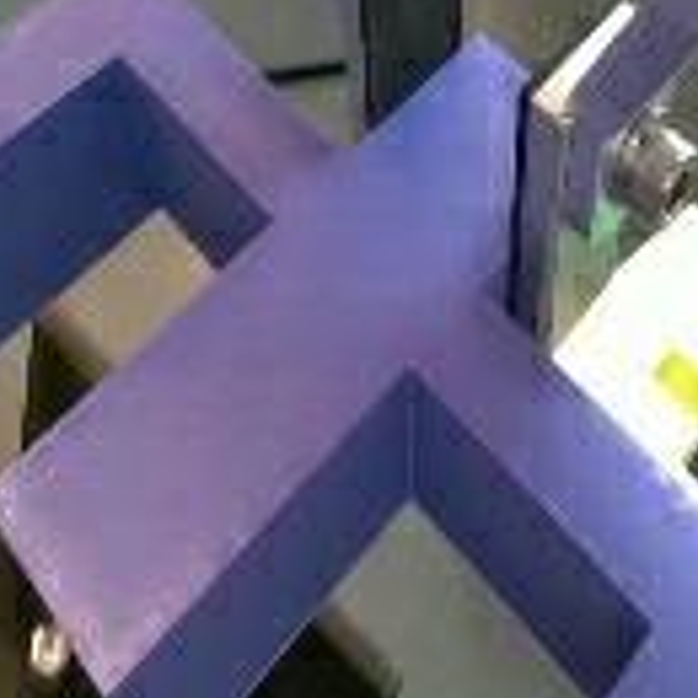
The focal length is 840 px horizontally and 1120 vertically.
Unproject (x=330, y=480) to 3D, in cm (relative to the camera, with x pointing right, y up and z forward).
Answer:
(-0.2, -1.4, 12.2)

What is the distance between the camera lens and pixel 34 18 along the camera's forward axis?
0.546 feet

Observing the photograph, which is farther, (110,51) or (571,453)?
(110,51)

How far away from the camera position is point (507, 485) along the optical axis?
11.8cm

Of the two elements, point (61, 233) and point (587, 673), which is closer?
point (587, 673)

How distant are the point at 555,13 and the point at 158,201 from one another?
0.43 m

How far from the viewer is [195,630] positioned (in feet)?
0.37

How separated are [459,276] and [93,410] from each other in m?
0.06

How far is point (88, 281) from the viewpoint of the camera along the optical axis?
324 mm

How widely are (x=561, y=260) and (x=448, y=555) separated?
17.4cm

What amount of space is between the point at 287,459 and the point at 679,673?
2.22 inches

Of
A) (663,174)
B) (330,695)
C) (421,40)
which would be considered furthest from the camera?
(330,695)

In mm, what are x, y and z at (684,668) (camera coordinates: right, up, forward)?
(42, -30, 101)

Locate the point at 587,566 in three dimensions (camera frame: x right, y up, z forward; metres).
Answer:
(0.032, -0.022, 0.110)

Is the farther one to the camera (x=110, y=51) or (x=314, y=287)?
(x=110, y=51)

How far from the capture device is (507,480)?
117 mm

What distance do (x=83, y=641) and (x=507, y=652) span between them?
0.19 m

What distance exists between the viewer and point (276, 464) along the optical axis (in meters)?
0.12

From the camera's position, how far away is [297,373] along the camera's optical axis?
0.411ft

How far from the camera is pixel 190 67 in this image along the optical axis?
0.517 ft

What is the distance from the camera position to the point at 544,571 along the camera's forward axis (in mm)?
119

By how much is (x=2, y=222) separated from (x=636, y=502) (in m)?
0.12

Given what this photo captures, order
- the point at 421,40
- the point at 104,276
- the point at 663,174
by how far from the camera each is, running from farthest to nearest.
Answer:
the point at 104,276, the point at 421,40, the point at 663,174
